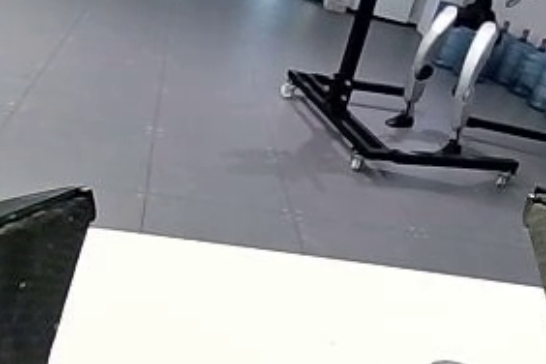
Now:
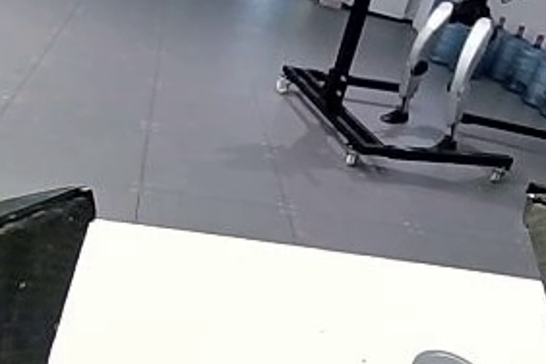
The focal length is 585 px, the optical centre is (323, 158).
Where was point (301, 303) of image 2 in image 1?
[309, 312]
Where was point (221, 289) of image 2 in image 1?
[230, 299]
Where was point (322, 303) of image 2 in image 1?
[330, 312]
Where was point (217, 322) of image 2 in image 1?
[226, 333]
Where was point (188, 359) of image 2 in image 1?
out of view
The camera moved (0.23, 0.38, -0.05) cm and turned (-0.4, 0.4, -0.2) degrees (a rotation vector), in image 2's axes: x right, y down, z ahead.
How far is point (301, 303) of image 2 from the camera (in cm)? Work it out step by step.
In image 1: (309, 312)
Lens distortion: small
Corrected for the turn = (309, 312) rotated by (0.4, -0.4, 0.2) degrees = (304, 308)
Parallax in y = 308 − 303 = 5 px, too small to triangulate
Depth by eye ≈ 39.8 cm
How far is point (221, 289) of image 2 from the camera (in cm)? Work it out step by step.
In image 1: (230, 299)
Lens distortion: small
Corrected for the turn = (230, 299) rotated by (0.4, -0.4, 0.2) degrees = (225, 295)
Parallax in y = 295 − 289 = 6 px, too small to triangulate
Depth by eye ≈ 38.7 cm
